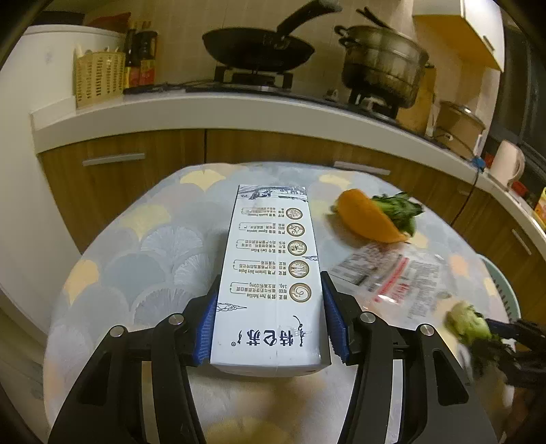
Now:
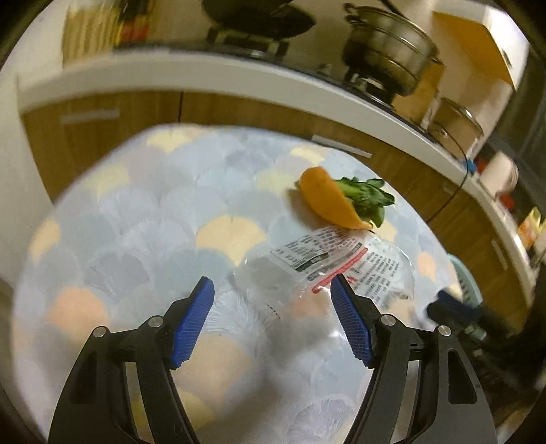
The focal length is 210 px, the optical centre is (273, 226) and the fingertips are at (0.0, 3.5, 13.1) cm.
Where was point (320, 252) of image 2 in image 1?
[371, 266]
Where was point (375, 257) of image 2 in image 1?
[416, 264]
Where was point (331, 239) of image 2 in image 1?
[376, 254]
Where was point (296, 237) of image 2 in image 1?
[344, 257]
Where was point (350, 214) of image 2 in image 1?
[389, 228]
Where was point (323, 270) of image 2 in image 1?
[379, 282]
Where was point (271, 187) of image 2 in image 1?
[311, 214]
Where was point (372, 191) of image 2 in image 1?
[402, 204]
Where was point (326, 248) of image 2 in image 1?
[374, 263]
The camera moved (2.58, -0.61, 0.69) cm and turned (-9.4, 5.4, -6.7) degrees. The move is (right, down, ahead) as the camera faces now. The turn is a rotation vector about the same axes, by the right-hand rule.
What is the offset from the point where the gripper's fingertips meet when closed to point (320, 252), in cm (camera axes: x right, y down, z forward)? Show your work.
Same point in image 1: (371, 266)
Lens distortion: too large to triangulate
Estimated depth ~ 18.4 cm
Right of the camera = (x - centre x) * depth / focal length = (320 - 273) * 18.4 / 210 = 4.1 cm
Down from the camera = (y - centre y) * depth / focal length = (252 - 226) * 18.4 / 210 = 2.3 cm
From the fingertips = (right, down, depth) - fingertips = (4.1, 2.3, 18.4) - (0.0, 3.5, 13.1) = (4.1, -1.2, 5.3) cm
Would the fingertips close on that exact spot? no
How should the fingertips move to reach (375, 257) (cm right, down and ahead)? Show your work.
Same point in image 1: (416, 264)
Lens distortion: too large to triangulate
Estimated depth ~ 19.5 cm
Right of the camera ~ 10.4 cm
Down from the camera ~ 3.1 cm
From the fingertips = (right, down, depth) - fingertips = (10.4, 3.1, 19.5) - (0.0, 3.5, 13.1) = (10.4, -0.4, 6.4) cm
Would the fingertips close on that exact spot? no
